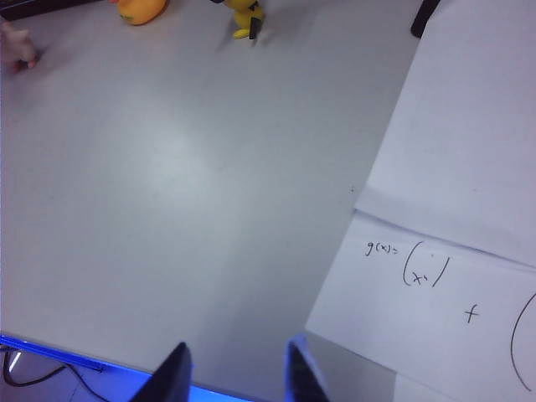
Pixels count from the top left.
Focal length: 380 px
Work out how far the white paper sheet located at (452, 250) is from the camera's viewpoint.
6.6 inches
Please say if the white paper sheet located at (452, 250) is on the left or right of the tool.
right
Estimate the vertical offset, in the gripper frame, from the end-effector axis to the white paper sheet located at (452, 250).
1.0 inches down
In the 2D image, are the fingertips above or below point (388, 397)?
above
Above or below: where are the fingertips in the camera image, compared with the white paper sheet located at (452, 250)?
below
